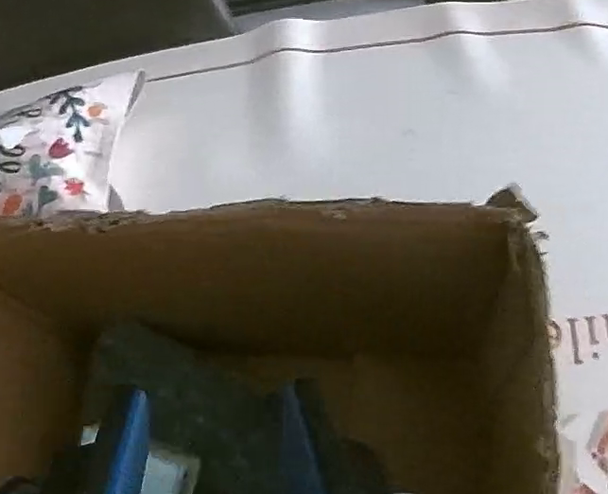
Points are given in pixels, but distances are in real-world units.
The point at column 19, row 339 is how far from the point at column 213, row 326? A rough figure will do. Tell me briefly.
Looks like 10 cm.
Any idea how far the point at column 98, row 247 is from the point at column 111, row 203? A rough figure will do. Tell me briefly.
About 19 cm, straight-line.
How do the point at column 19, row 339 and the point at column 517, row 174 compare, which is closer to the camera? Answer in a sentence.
The point at column 19, row 339 is closest.
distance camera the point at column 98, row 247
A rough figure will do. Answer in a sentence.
The point at column 98, row 247 sits about 20 cm away.
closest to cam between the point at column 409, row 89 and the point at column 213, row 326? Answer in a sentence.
It looks like the point at column 213, row 326 is nearer.
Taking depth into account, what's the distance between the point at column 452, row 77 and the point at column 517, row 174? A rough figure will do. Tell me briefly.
Roughly 9 cm in a straight line.
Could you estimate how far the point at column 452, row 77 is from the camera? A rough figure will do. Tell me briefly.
Estimated at 38 cm.
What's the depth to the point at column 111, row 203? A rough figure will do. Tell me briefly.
37 cm or so.
